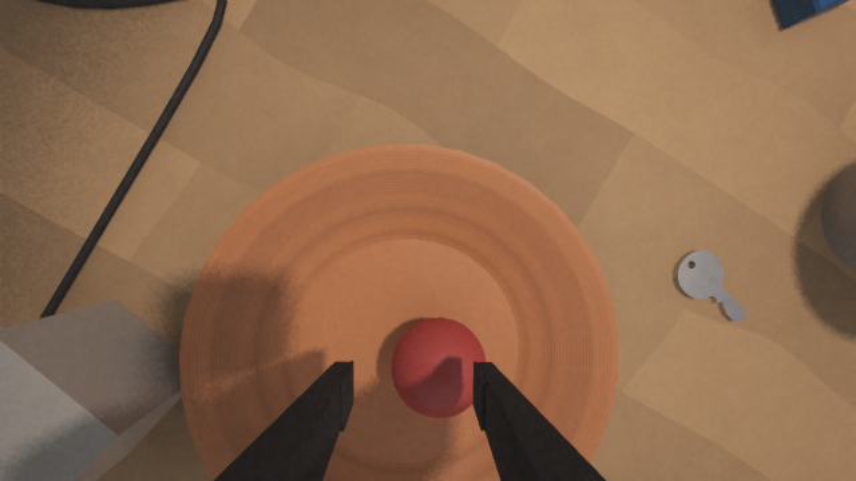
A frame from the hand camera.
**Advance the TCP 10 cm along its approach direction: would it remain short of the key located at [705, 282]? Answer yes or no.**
No

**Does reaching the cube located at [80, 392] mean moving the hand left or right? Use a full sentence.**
Relative to the gripper, the cube located at [80, 392] is on the left.

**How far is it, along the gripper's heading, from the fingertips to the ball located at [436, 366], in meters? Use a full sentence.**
Ignoring sideways offset, the ball located at [436, 366] is ahead of the fingertips along the approach axis by 0.018 m.

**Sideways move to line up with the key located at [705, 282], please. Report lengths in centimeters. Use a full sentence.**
I need to move sideways to line up with the key located at [705, 282], and the move is 14.6 cm to the right.

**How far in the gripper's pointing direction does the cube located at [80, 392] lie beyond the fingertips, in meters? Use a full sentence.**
Along the gripper's pointing direction, the cube located at [80, 392] lies ahead of the fingertips by 0.008 m.

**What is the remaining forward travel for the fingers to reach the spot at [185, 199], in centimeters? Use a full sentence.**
The forward distance from the fingertips along the tool axis to the spot at [185, 199] is 5.7 cm.

